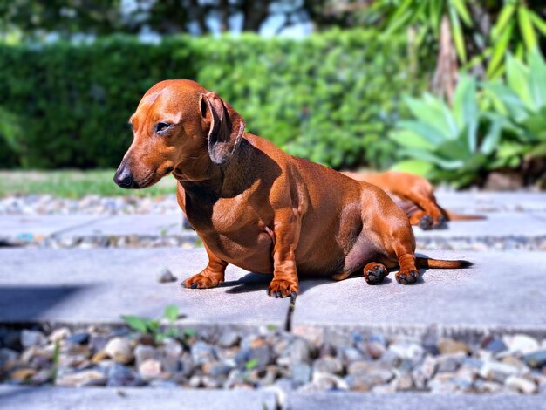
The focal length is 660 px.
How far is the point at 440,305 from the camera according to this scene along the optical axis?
737 millimetres

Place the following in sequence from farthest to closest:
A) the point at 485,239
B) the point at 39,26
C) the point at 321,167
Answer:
1. the point at 39,26
2. the point at 485,239
3. the point at 321,167

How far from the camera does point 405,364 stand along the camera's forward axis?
1366mm

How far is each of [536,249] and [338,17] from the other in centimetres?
1744

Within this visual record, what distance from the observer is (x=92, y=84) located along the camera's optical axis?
10328 mm

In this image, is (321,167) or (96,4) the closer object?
(321,167)

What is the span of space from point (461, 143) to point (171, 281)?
6388 mm

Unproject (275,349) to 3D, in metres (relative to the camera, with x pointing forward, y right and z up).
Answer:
(1.39, 0.00, -0.31)

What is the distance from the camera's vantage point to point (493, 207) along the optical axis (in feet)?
18.3

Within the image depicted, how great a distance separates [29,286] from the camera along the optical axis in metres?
1.25

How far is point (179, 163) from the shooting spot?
2.25ft

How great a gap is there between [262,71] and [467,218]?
20.4 feet

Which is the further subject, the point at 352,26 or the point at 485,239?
the point at 352,26

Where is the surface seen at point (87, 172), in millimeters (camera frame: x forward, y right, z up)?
(9391, -2643, 466)

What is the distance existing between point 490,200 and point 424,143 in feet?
4.37

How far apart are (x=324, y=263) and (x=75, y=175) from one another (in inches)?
330

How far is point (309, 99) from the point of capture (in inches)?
362

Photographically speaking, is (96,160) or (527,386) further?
(96,160)

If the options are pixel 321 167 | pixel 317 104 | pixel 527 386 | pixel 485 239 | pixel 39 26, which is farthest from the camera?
pixel 39 26

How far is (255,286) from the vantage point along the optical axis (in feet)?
2.79

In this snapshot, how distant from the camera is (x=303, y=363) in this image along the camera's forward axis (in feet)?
4.74

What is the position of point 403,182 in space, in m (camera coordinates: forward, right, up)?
(2.89, 0.57, 0.10)

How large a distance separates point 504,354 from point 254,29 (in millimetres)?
18430
